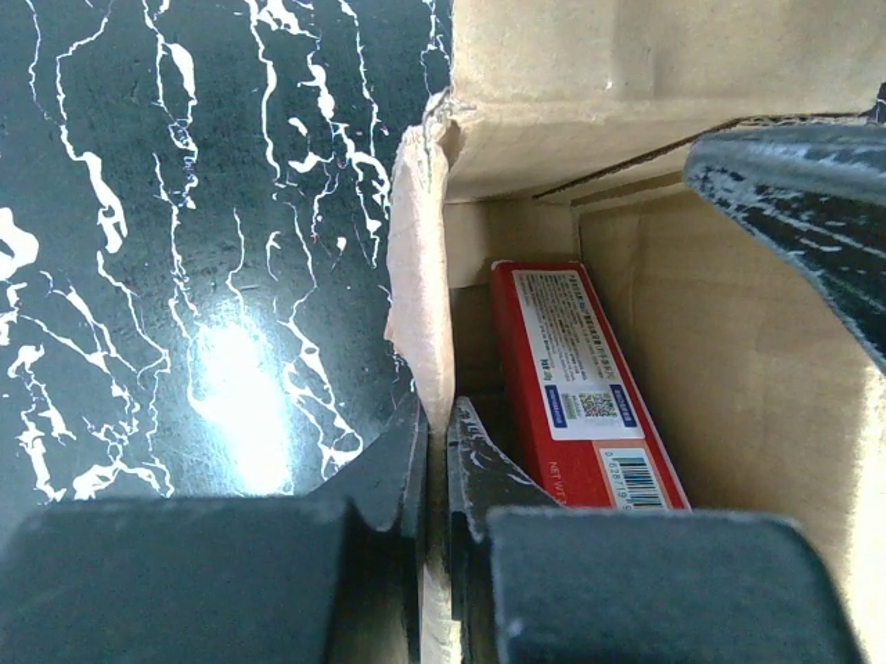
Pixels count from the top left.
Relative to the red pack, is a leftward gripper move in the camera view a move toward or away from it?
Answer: away from
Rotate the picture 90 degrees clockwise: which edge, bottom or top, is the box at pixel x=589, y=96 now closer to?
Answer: bottom
